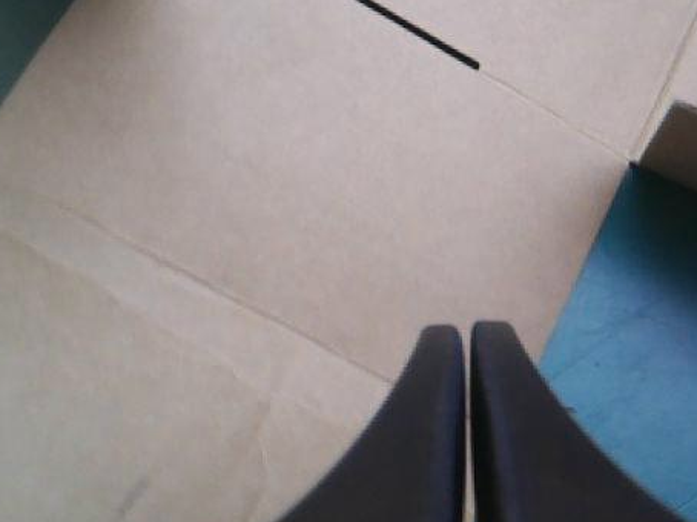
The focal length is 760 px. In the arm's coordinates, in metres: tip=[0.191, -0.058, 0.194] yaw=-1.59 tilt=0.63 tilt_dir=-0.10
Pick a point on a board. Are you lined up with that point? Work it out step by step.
Board: at (360, 157)
Spot straight below the gripper: (444, 381)
Error right in the picture ≈ -0.027 m
Error up in the picture ≈ 0.075 m
Picture right, in the arm's axes = (cos(yaw), sin(yaw)) = (cos(-1.59), sin(-1.59)) = (-0.019, -1.000)
Picture up, in the arm's axes = (-sin(yaw), cos(yaw)) = (1.000, -0.019)
Move = error right × picture right + error up × picture up = -0.027 × (-0.019, -1.000) + 0.075 × (1.000, -0.019) = (0.076, 0.026) m
Goal = tip + move = (0.191, -0.058) + (0.076, 0.026) = (0.267, -0.032) m
Length of the move = √(0.076² + 0.026²) = 0.080 m
Lined up (within 0.02 m)? 0.080 ≥ 0.02, so no
